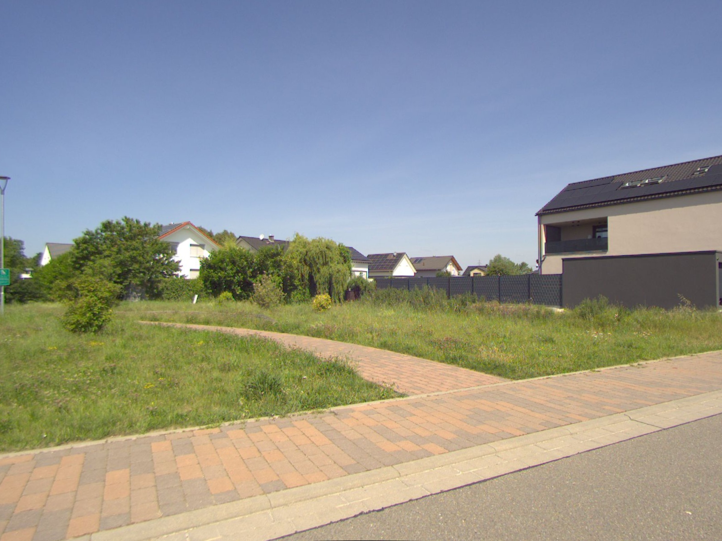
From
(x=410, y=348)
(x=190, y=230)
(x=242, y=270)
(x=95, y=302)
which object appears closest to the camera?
(x=410, y=348)

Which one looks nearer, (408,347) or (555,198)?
(408,347)

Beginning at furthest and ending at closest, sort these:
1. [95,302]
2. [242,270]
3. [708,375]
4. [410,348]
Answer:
[242,270] → [95,302] → [410,348] → [708,375]

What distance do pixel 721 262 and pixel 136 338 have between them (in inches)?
1158

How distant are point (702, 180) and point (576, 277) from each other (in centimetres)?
863

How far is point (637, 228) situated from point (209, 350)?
28.5 m

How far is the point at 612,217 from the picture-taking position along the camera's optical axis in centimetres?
2907

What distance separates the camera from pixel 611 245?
29076 mm

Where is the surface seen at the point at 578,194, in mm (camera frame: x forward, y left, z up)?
(32066, -15831, 5325)

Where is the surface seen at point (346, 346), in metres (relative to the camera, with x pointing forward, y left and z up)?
(9.32, 0.31, -1.54)

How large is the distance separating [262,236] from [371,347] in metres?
60.7

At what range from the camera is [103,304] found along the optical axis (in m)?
11.6

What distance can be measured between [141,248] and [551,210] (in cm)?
3095

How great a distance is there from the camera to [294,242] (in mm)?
45772

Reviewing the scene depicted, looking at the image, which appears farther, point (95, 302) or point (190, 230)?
point (190, 230)

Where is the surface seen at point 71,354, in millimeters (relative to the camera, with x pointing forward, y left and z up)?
(7701, 4964, -1390)

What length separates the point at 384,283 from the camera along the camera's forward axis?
4428 centimetres

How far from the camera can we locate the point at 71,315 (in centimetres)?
1101

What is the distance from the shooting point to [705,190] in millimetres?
24998

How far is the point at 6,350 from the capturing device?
7.96 m

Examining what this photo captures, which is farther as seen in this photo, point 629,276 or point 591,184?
point 591,184

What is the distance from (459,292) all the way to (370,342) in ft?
82.8

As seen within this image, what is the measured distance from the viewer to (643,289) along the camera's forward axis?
25.3 m
